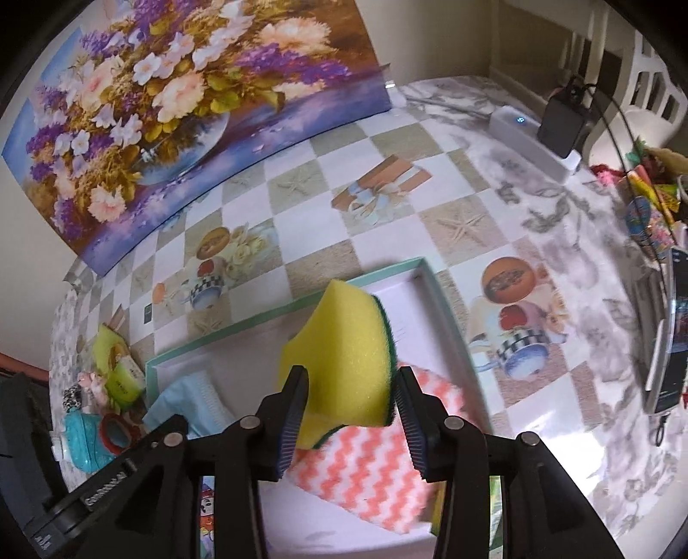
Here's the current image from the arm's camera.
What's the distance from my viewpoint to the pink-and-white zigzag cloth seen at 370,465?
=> Close to 15.2 centimetres.
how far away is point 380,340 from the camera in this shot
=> 11.8 centimetres from the camera.
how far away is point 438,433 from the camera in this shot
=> Looks like 7.2 centimetres.
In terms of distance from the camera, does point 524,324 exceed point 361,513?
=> Yep.
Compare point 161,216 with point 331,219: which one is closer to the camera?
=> It's point 331,219.
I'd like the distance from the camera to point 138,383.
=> That's 22.6 centimetres.
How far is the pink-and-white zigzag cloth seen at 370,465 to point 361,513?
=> Looks like 4.0 centimetres.
